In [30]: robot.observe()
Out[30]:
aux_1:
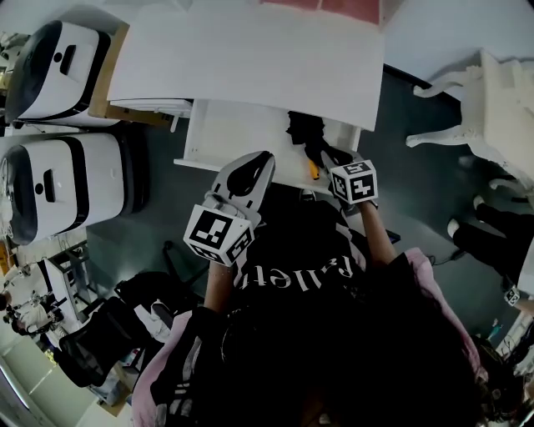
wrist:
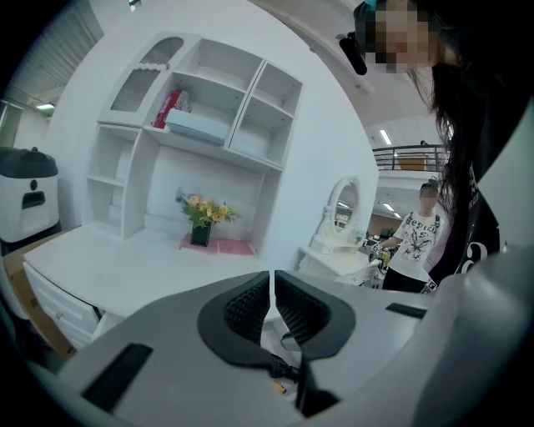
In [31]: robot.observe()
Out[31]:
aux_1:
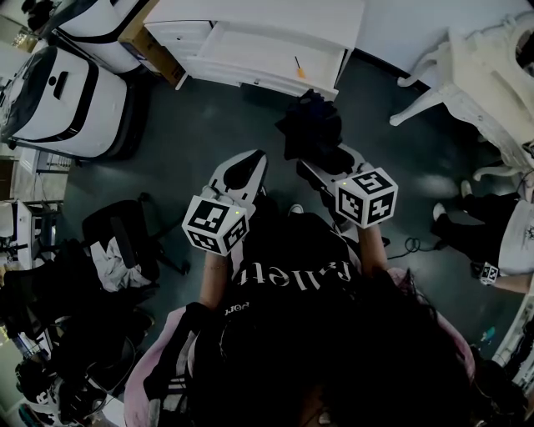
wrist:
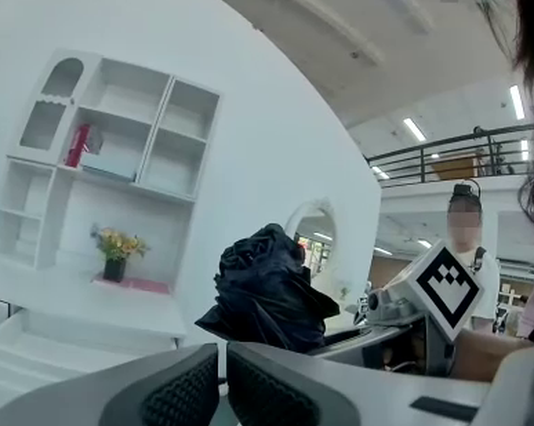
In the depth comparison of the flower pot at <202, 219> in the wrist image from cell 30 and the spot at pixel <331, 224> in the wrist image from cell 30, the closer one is the flower pot at <202, 219> in the wrist image from cell 30.
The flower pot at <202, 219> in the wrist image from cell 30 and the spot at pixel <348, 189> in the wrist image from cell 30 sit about 145.0 cm from each other.
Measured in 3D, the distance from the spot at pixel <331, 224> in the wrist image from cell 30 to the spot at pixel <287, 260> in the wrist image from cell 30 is 56.7 cm.
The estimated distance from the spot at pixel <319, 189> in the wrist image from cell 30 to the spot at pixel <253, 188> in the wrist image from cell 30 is 62.3 cm.
